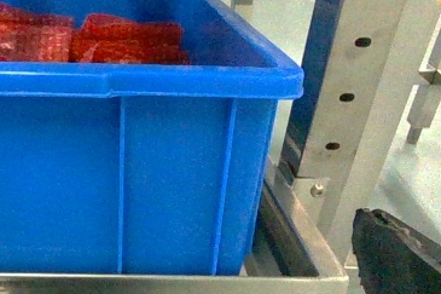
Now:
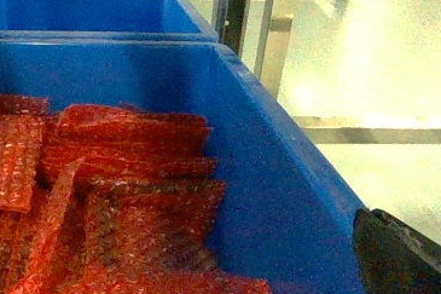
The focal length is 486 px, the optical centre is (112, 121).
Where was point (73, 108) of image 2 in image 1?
[91, 16]
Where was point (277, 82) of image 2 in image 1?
hidden
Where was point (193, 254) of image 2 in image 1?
hidden
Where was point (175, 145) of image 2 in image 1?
[159, 43]
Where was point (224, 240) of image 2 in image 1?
hidden
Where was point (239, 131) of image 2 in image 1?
[198, 22]
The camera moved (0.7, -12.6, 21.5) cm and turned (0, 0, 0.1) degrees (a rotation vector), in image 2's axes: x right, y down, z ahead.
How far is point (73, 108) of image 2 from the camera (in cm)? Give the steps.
In image 1: (91, 16)
Lens distortion: small
Without the rotation = (91, 16) rotated by (0, 0, -0.1) degrees = (91, 16)
Disparity in y = 16 - 108 = -92 px
Pixels from centre = 16 - 121 = -105 px
Depth = (focal length * move down - pixels from centre * move ahead) / disparity = (486 * (-12.6) - (-105) * 21.5) / (-92) = (-6123.6 - (-2257.5)) / (-92) = -3866.1 / (-92) = 42.0 cm
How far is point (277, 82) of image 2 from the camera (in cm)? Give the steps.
In image 1: hidden, so can't triangulate
Depth by eye ~ 80.5 cm
